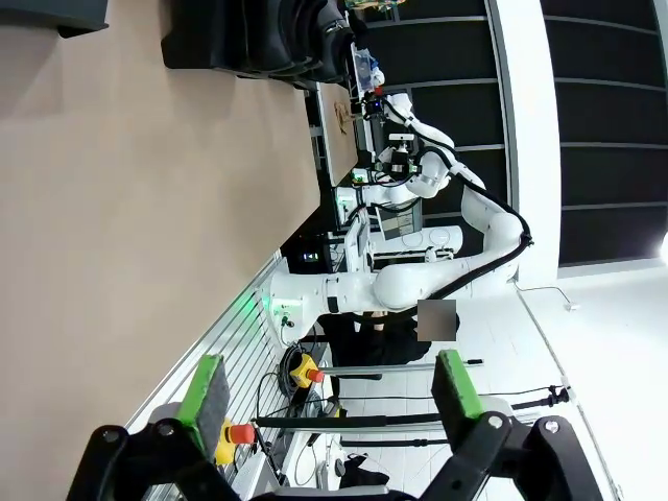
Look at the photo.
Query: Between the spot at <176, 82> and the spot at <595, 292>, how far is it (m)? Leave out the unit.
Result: 5.03
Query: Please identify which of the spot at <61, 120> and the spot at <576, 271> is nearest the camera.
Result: spot at <61, 120>
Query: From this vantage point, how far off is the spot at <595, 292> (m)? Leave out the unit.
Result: 3.96
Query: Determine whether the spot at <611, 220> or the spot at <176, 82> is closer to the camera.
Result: spot at <176, 82>
